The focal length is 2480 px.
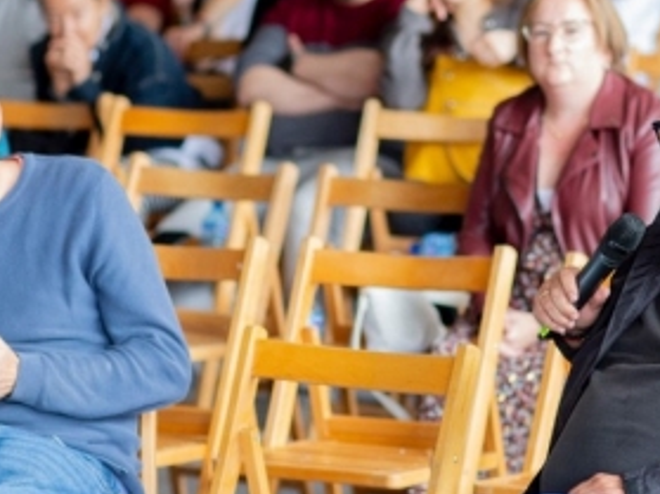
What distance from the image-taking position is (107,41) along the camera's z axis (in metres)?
6.47

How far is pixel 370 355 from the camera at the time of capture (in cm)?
389

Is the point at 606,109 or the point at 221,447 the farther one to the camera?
the point at 606,109

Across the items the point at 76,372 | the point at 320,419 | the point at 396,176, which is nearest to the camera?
the point at 76,372

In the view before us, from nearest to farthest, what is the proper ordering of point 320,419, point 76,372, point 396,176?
point 76,372 < point 320,419 < point 396,176

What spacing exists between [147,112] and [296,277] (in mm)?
1625

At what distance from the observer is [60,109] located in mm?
6214

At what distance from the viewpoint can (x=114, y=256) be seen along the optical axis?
3929 millimetres

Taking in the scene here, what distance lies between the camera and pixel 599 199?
15.9ft

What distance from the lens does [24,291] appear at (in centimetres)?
393

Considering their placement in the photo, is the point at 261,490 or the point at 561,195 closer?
the point at 261,490

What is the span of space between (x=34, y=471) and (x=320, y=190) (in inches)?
60.8

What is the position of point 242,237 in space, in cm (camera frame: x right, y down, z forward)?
(-19, -2, 550)

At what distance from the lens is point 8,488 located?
370cm

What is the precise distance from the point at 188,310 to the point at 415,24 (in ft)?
3.54

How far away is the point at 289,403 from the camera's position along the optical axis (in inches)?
172

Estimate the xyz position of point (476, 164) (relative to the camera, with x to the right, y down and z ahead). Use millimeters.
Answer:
(335, -189, 5663)

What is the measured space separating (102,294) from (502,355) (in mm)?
1102

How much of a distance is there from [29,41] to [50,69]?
1.31 ft

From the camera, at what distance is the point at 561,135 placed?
4.98 metres

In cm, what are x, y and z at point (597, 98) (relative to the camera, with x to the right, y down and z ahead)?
(53, -30, 492)

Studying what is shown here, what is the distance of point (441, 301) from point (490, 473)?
31.1 inches
